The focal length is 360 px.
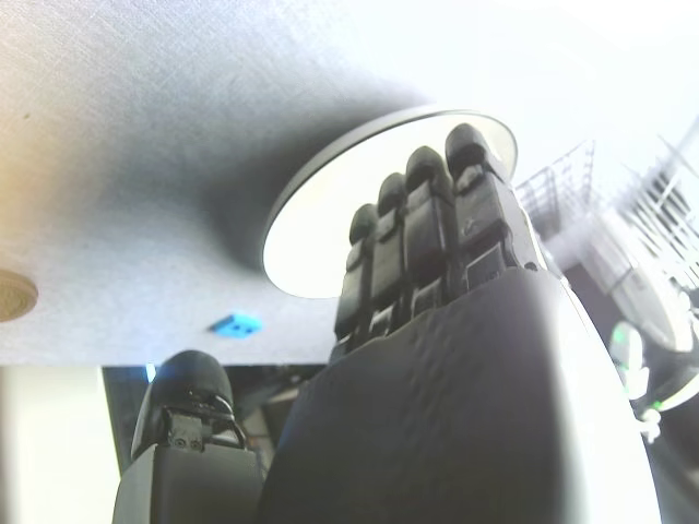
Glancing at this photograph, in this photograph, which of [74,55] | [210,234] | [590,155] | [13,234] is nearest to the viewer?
[74,55]

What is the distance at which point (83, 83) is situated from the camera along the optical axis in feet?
0.406

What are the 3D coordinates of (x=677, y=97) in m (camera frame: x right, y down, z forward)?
(0.321, -0.192, 0.371)

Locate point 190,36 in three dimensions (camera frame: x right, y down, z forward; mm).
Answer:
(-66, -88, 129)

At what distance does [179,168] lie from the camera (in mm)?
174

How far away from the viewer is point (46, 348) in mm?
243

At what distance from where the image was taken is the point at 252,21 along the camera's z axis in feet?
0.441

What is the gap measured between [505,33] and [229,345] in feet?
1.186

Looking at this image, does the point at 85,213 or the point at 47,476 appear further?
the point at 47,476

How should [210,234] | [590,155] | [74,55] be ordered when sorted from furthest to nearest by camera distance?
[590,155]
[210,234]
[74,55]

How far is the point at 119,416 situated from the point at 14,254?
43.1cm

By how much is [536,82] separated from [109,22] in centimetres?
24.1

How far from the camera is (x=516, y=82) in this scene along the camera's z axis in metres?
0.234

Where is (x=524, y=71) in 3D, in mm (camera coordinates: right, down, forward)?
(96, -133, 229)

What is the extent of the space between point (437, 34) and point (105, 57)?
0.143m

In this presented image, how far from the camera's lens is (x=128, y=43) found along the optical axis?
120mm

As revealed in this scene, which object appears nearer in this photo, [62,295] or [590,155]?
[62,295]

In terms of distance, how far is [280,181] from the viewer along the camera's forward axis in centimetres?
21.3

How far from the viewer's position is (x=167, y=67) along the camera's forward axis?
0.133 m

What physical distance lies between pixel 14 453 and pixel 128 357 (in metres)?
0.273

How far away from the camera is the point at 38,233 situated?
16.6 cm

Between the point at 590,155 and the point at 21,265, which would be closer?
the point at 21,265

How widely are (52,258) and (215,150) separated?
0.102m
